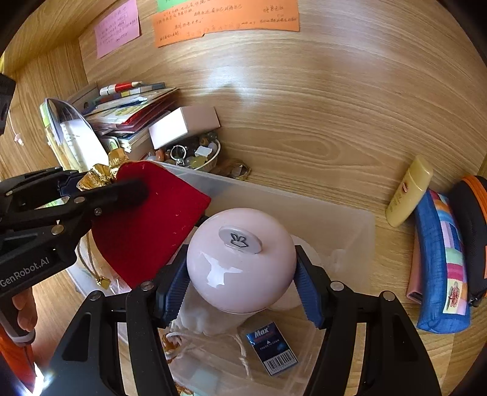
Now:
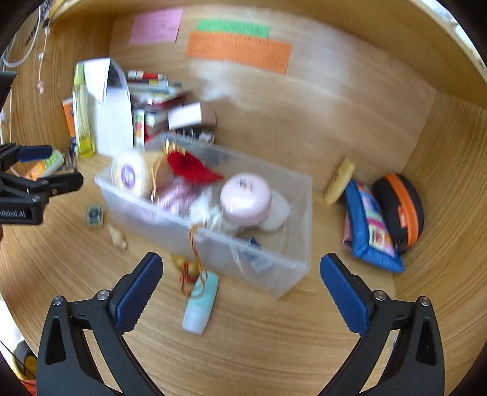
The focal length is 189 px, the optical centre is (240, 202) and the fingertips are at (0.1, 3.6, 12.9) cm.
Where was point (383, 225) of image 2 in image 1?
[463, 271]
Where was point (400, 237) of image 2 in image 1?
[480, 292]
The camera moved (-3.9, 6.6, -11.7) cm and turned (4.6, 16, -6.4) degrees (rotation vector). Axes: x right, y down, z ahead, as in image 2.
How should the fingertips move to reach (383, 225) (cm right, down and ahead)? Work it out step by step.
Match in image 1: (463, 271)
Lens distortion: too large to triangulate
Estimated depth ≈ 24.3 cm
Right of the camera ≈ 23.6 cm
Down from the camera ≈ 3.8 cm
Offset = (right, down, depth) - fingertips = (23.6, 3.8, 24.3) - (0.1, 3.6, 12.9) = (23.5, 0.2, 11.4) cm
Between the fingers? no
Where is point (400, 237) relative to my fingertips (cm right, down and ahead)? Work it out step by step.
Match in image 1: (480, 292)
Lens distortion: too large to triangulate
Estimated depth ≈ 21.2 cm
Right of the camera ≈ 25.1 cm
Down from the camera ≈ 5.5 cm
Offset = (right, down, depth) - fingertips = (25.1, 5.5, 21.2) - (0.1, 3.6, 12.9) = (25.0, 1.9, 8.3) cm
Between the fingers? no
